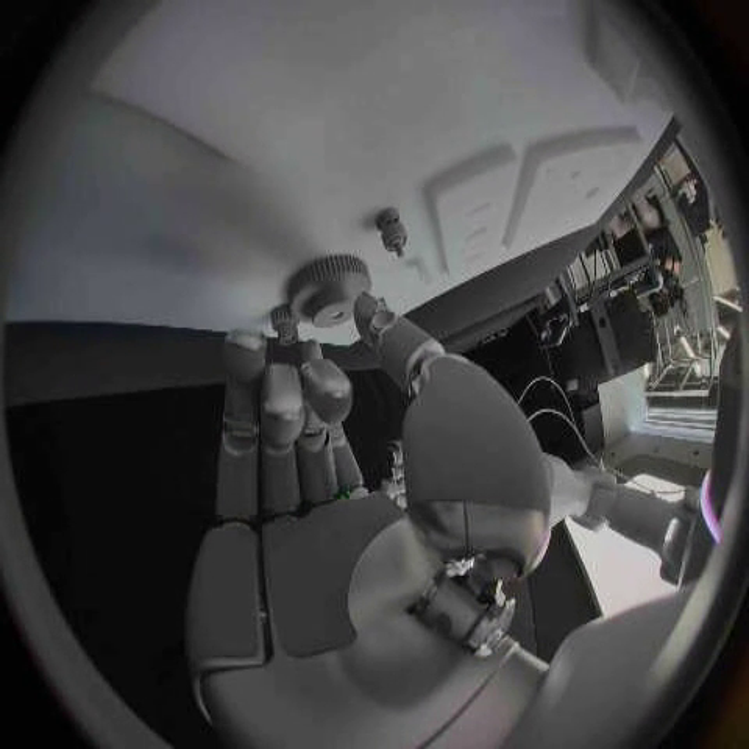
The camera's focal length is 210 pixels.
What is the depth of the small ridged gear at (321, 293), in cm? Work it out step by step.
Real size ≈ 5.5 cm
Endpoints: (290, 301), (370, 281)
Size in pixels = sqrt((370 - 290)^2 + (301 - 281)^2) = 82 px
Depth = focal length * real size / size in pixels = 210 * 5.5 / 82 = 14.1 cm
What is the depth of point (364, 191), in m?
0.084
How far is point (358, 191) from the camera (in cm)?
8.3
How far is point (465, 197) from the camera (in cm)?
9.4
